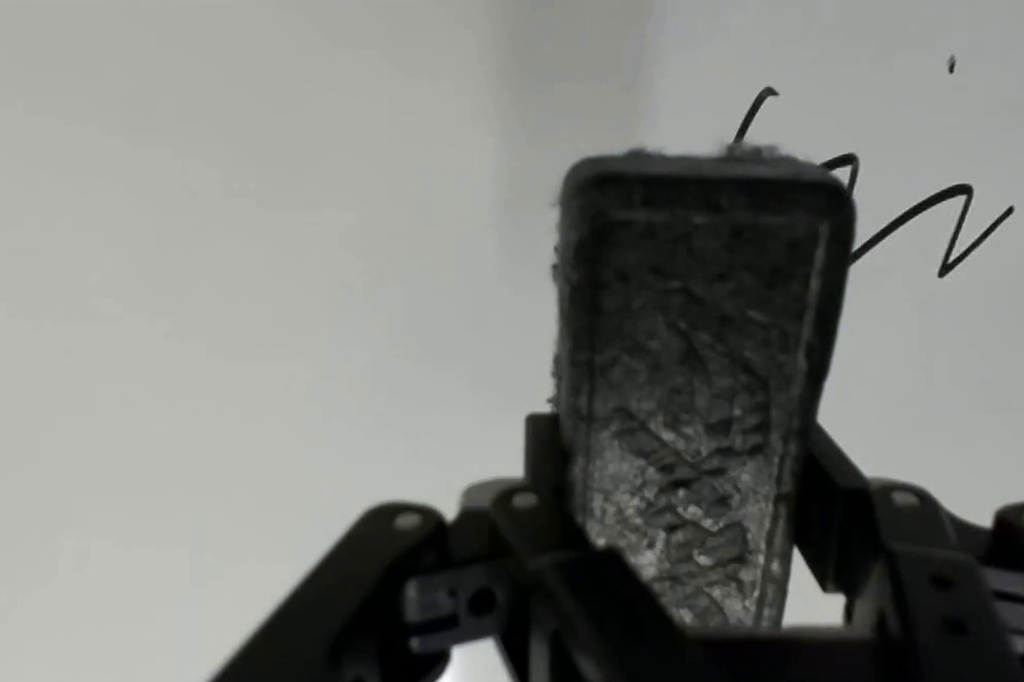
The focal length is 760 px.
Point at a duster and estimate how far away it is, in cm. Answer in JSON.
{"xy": [698, 342], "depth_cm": 13.1}
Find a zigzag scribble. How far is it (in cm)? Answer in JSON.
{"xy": [962, 223], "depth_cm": 31.2}
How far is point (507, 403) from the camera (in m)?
0.315
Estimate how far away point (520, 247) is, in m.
0.300
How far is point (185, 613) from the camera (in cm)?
32.6
